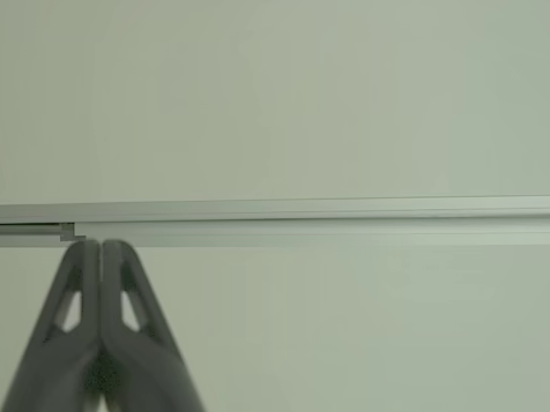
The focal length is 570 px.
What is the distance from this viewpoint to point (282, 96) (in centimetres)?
70.1

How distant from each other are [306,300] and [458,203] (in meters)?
0.23

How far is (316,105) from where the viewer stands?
2.351ft

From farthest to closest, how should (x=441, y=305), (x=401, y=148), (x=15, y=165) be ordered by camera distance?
1. (x=441, y=305)
2. (x=401, y=148)
3. (x=15, y=165)

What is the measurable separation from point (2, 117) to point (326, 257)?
45.8 cm

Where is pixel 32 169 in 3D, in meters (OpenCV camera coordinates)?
(-0.293, -0.047, 0.654)

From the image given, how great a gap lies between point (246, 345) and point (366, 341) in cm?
17.0

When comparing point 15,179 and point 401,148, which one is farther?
point 401,148

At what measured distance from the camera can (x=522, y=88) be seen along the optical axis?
2.539 feet

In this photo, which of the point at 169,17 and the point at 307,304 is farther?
the point at 307,304

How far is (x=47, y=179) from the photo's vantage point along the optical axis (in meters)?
0.66

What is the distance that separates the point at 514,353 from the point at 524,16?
47.0 centimetres

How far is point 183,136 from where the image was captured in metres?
0.69

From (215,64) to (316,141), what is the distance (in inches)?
6.28

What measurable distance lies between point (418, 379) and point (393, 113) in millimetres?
407

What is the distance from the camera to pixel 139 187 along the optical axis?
69.9 centimetres

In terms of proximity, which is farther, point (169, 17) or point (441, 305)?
point (441, 305)

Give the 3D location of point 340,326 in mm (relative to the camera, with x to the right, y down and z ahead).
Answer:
(87, 170, 852)

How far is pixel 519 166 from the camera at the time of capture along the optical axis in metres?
0.82

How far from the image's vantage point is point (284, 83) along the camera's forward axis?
69.6 cm

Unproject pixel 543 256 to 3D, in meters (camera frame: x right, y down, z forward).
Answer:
(0.343, 0.068, 0.863)

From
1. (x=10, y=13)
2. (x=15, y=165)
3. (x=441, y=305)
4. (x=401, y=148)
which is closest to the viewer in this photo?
(x=10, y=13)

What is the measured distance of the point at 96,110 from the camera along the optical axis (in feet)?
2.12
